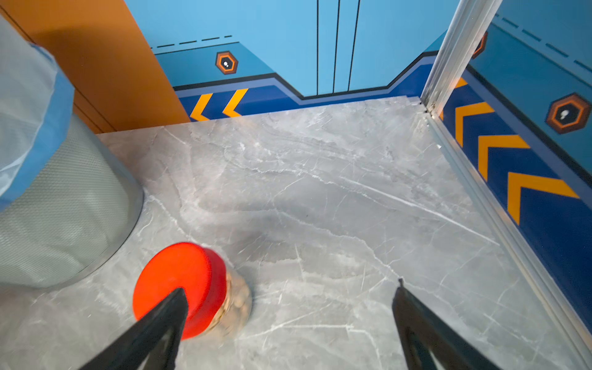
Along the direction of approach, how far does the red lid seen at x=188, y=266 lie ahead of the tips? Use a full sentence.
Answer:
Only counting the approach direction, the red lid seen at x=188, y=266 is forward of the fingertip plane by 2.5 in.
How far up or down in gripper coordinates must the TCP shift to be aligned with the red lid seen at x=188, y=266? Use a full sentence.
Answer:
For the arm to point straight at the red lid seen at x=188, y=266, its up/down shift in the gripper frame is 2.0 in down.
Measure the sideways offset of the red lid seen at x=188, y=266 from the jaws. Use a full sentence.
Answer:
Compared with the fingertips, the red lid seen at x=188, y=266 sits off to the side by 3.4 in to the left.
